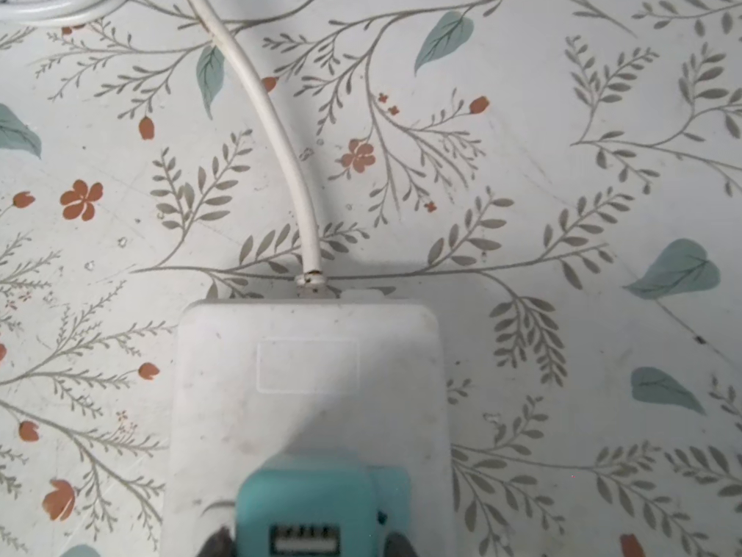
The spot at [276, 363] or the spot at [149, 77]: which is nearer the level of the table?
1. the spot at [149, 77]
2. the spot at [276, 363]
1.
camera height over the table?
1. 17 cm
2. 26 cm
1.
